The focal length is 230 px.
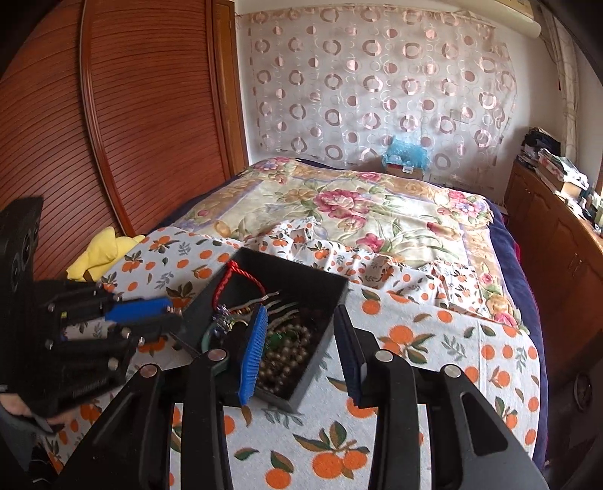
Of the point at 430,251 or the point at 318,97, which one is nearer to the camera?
the point at 430,251

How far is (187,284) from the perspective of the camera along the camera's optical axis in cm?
29.5

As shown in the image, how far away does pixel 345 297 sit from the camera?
208 mm

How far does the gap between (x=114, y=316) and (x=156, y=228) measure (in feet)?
2.94

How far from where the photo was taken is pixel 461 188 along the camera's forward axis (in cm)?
153.3

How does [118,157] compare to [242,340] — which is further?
[118,157]

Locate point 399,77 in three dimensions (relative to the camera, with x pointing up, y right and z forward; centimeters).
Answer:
(133.9, 75.3, 126.2)

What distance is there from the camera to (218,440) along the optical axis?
1.69 inches

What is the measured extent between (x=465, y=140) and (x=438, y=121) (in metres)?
0.26

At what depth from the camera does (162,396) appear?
6.0cm

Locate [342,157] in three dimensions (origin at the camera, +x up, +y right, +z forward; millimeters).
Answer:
(845, 368, 1892)

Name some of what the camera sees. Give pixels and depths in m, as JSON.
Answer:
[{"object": "pearl beads", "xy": [281, 362], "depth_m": 0.185}]

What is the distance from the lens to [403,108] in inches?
56.16

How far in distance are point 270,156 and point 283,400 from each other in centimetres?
228.9

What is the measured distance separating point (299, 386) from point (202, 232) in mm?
756

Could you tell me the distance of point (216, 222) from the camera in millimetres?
839

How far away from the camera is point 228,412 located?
17.0 cm

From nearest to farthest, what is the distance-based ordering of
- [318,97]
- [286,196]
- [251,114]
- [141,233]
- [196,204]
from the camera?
[141,233] → [196,204] → [286,196] → [318,97] → [251,114]
